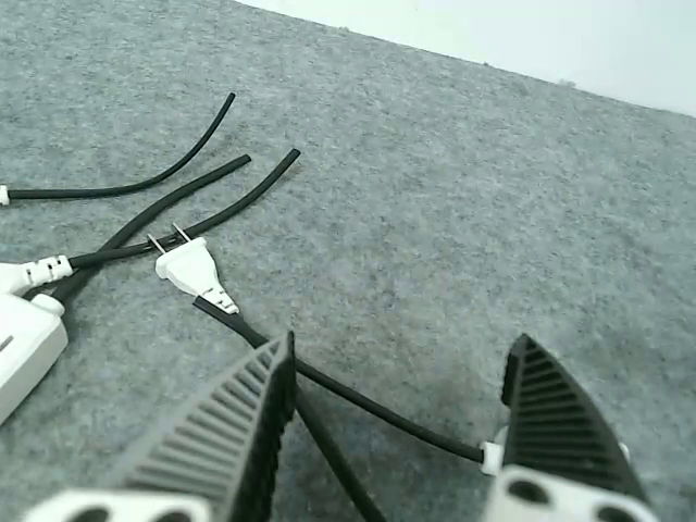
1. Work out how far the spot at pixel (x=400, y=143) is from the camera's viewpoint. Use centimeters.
26.9 centimetres
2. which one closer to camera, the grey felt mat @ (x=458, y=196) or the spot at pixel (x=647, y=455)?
the spot at pixel (x=647, y=455)
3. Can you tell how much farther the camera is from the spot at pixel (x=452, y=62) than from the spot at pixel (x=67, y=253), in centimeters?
14.8 centimetres
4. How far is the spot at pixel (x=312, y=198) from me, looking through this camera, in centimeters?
23.1 centimetres
